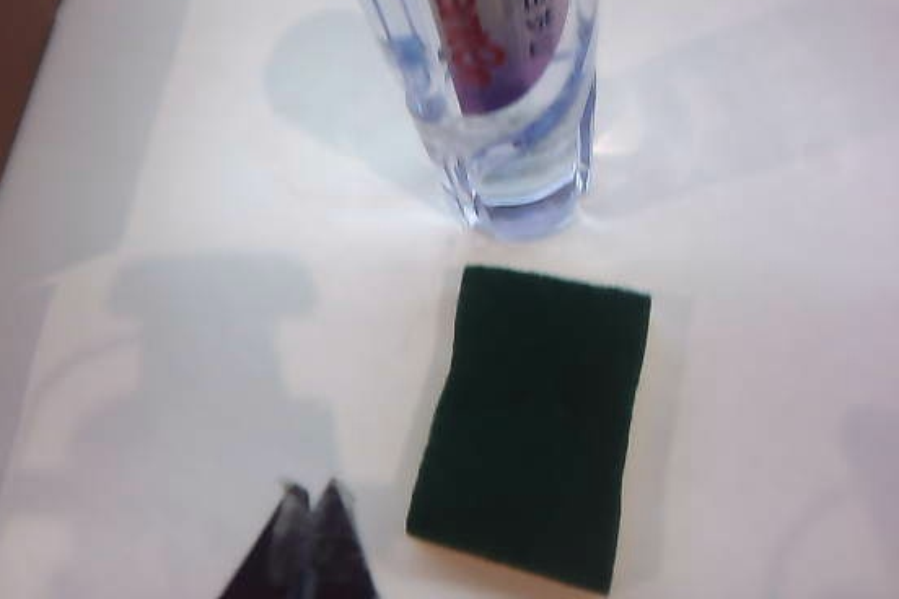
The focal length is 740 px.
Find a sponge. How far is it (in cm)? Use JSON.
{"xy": [535, 420], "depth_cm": 26.0}
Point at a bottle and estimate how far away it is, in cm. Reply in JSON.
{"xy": [484, 30], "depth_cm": 16.2}
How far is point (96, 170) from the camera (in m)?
0.375
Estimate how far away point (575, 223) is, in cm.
30.9
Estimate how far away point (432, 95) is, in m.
0.201
